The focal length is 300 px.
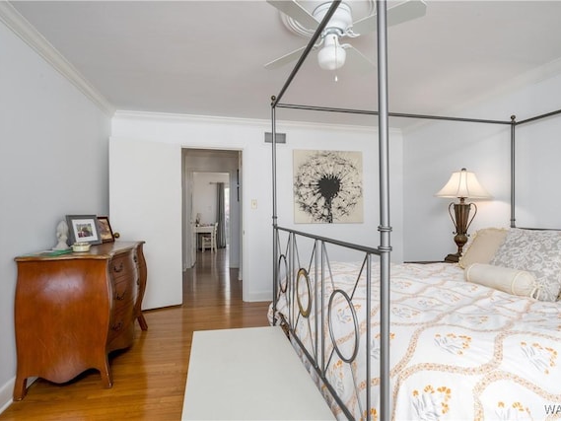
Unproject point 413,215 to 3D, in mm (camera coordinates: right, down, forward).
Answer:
(1788, 66, 4142)

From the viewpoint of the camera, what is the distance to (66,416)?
5.47 ft

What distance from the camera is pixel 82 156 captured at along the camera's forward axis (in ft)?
9.08

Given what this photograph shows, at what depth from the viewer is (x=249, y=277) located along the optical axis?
12.7ft

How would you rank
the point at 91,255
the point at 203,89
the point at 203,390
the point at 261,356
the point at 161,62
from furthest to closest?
the point at 203,89, the point at 161,62, the point at 91,255, the point at 261,356, the point at 203,390

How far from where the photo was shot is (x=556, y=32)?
6.61ft

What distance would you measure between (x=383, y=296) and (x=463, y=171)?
248cm

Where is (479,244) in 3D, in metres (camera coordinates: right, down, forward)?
(1.46, 0.25, 2.27)

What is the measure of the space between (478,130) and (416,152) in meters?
1.05

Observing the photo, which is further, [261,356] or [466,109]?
[466,109]

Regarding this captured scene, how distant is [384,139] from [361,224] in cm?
352

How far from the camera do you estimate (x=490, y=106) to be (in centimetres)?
299

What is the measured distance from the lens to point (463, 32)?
198 centimetres

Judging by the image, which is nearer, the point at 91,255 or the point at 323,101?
the point at 91,255

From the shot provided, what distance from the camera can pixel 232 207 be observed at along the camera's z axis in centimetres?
614

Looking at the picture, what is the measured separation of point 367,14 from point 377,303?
59.5 inches

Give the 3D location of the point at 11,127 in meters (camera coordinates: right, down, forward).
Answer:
(-1.63, -0.50, 1.80)

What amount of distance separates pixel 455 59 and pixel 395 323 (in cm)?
217

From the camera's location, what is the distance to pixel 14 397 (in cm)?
180

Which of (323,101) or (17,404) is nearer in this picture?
(17,404)

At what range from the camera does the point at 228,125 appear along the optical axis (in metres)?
3.83

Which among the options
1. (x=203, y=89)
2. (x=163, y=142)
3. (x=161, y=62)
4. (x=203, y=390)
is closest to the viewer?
(x=203, y=390)

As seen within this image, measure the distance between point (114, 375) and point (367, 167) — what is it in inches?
144
